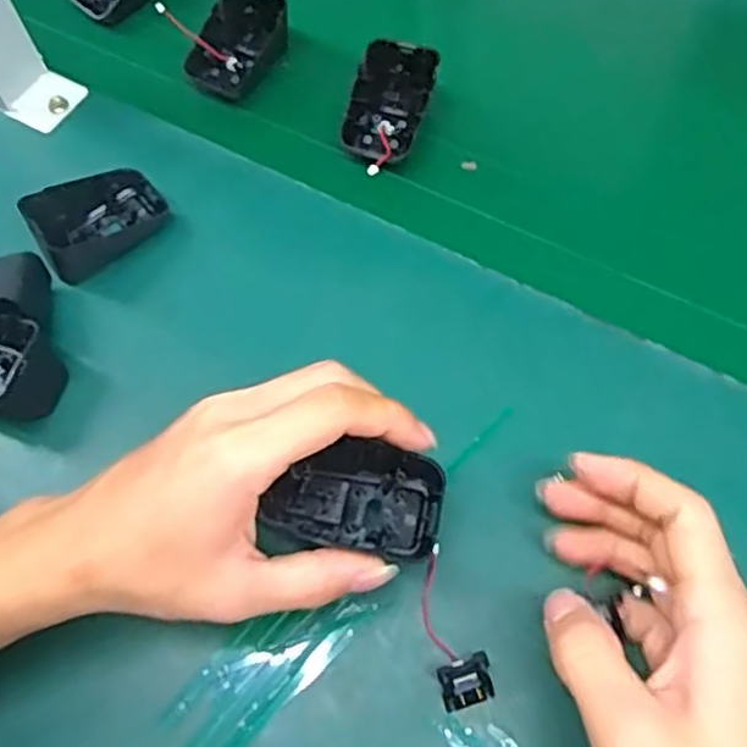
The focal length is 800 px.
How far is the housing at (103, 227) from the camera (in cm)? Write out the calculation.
Opposite edges: (40, 251), (157, 189)
True span ~ 7.4 cm
Span in the image = sqrt((157 - 40)**2 + (251 - 189)**2) = 132 px
Distance = focal length * true span / span in the image = 800 * 7.4 / 132 = 44.8 cm
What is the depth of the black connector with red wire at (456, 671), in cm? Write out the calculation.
Opposite edges: (433, 548), (475, 708)
True span ~ 6.9 cm
Span in the image = sqrt((475 - 433)**2 + (708 - 548)**2) = 165 px
Distance = focal length * true span / span in the image = 800 * 6.9 / 165 = 33.5 cm
